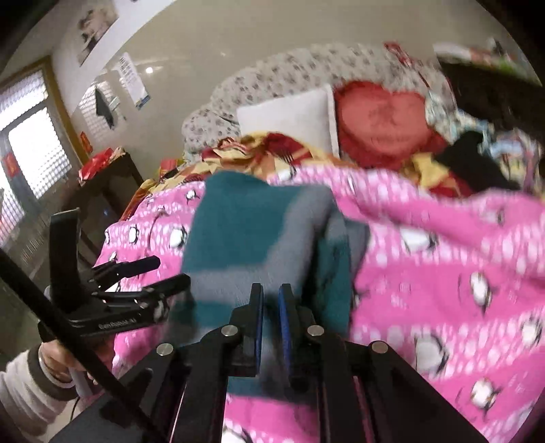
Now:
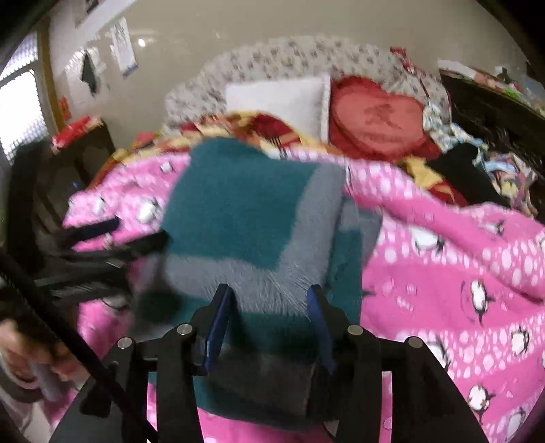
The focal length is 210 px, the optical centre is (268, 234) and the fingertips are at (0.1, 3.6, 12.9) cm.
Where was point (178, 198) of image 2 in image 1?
[196, 227]
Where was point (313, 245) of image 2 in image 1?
[297, 257]
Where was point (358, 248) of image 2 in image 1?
[345, 256]
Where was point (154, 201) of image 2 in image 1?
[181, 227]
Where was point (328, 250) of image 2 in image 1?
[309, 262]
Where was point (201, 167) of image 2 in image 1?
[214, 197]
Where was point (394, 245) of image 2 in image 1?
[385, 248]
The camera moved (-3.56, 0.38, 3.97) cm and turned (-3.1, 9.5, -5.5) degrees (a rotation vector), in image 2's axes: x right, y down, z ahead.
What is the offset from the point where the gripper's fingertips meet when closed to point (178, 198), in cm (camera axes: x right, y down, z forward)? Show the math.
Match in image 1: (196, 227)
Lens distortion: too large to triangulate
Estimated depth ≈ 18.4 cm
Right of the camera ≈ -8.6 cm
Down from the camera ≈ -3.4 cm
From the fingertips = (right, down, depth) - fingertips = (-8.6, -3.4, 18.4) - (0.1, 3.6, 12.9) = (-8.7, -7.0, 5.5) cm
Would closing now pinch that exact spot? no
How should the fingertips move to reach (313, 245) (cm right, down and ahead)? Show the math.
Match in image 1: (297, 257)
Lens distortion: small
With the camera's turn undone = (297, 257) rotated by (3.1, -9.5, 5.5) degrees = (260, 246)
Disparity in x = 260 - 313 = -53 px
Pixels from centre = 260 - 268 = -8 px
Depth = (focal length × move right - pixels from centre × move ahead) / disparity = (210 × (-3.56) - (-8) × 3.97) / (-53) = (-747.6 - (-31.76)) / (-53) = -715.84 / (-53) = 13.5 cm
Right of the camera = (x - centre x) × depth / focal length = (313 - 268) × 13.5 / 210 = 2.9 cm
Down from the camera = (y - centre y) × depth / focal length = (245 - 234) × 13.5 / 210 = 0.7 cm
From the fingertips = (right, down, depth) - fingertips = (2.9, 0.7, 13.5) - (0.1, 3.6, 12.9) = (2.8, -2.9, 0.6) cm
Would closing now pinch that exact spot? no
